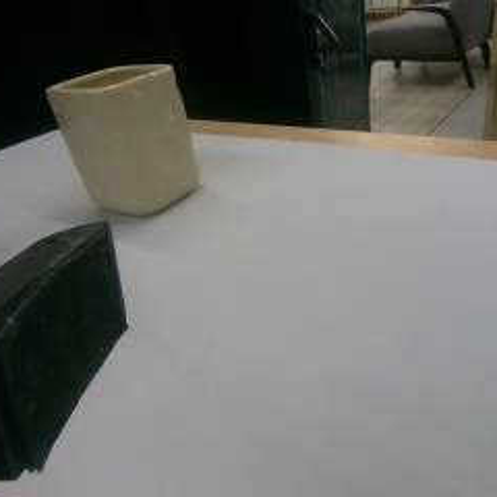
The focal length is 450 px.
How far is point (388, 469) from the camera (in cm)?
17.3
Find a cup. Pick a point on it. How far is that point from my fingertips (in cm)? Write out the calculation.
Where the fingertips would meet: at (345, 274), depth ≈ 11.2 cm
Cup: at (117, 106), depth ≈ 33.0 cm
Forward = object depth - fingertip depth = 33.0 - 11.2 = 21.8 cm
Right of the fingertips ≈ -15.1 cm
Down from the fingertips ≈ -11.1 cm
Distance = √(forward² + right² + down²) = √(21.8² + (-15.1)² + (-11.1)²) = 28.7 cm
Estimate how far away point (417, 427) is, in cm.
18.7
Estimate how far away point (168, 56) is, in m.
1.415
